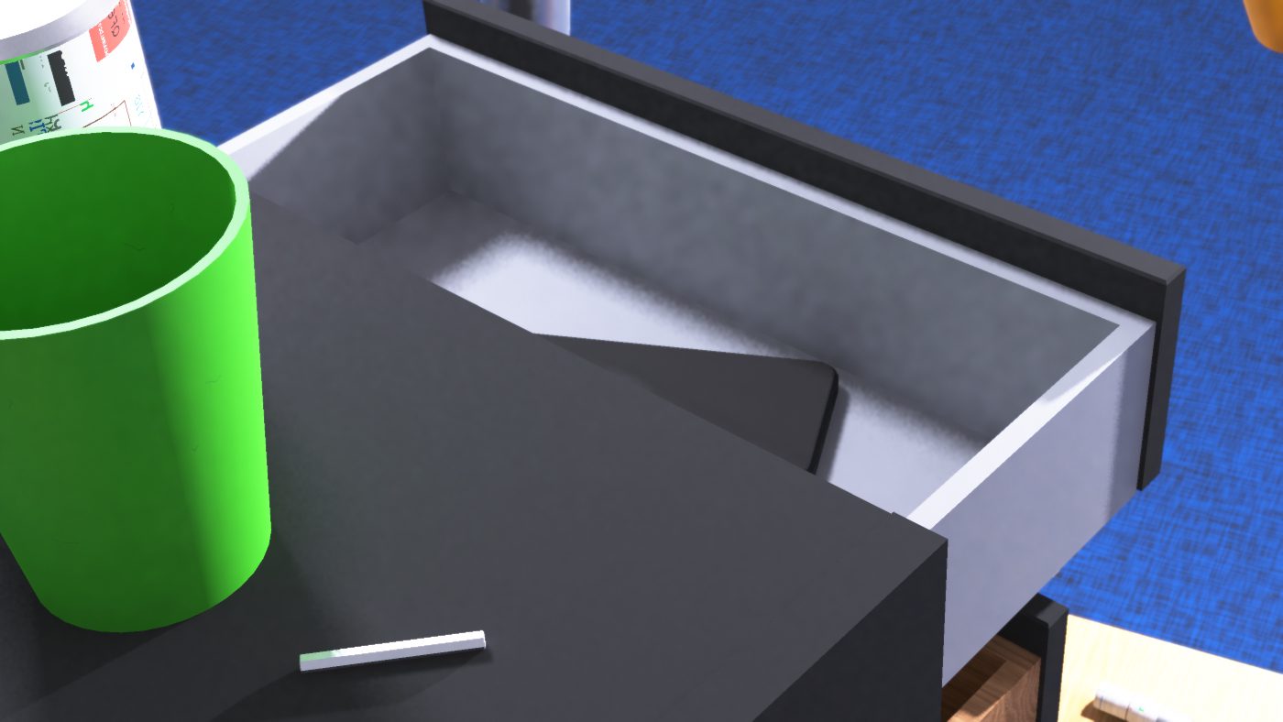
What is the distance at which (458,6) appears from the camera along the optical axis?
0.770 m

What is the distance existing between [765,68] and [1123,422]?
8.603 feet

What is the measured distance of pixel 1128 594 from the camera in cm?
215.9

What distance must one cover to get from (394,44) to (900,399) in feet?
9.061

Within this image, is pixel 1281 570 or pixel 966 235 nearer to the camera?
pixel 966 235

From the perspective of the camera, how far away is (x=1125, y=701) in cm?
99.0

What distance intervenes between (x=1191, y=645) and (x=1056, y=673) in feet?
5.029

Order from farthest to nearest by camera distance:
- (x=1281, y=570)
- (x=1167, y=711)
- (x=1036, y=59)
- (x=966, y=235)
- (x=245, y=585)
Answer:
(x=1036, y=59) > (x=1281, y=570) > (x=1167, y=711) > (x=966, y=235) > (x=245, y=585)

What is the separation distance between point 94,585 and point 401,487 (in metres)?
0.086

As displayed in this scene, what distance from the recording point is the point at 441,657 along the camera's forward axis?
0.456m

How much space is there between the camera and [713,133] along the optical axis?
69.8cm

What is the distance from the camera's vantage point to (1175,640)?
82.58 inches

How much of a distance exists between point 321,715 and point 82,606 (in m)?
0.069

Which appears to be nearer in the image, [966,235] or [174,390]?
[174,390]

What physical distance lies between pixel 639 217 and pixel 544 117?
0.055 m

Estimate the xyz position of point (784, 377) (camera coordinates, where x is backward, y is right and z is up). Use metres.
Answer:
(-0.687, 0.051, -0.006)

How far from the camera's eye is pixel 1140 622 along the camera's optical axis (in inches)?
83.58

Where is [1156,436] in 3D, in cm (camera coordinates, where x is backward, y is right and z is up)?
(-63.1, 16.9, -2.5)

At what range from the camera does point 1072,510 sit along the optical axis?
605 mm

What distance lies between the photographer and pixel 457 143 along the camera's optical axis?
79.8 cm

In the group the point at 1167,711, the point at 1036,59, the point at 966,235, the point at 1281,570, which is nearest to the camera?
the point at 966,235

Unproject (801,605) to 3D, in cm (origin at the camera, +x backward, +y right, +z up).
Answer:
(-46.1, 3.8, -5.9)
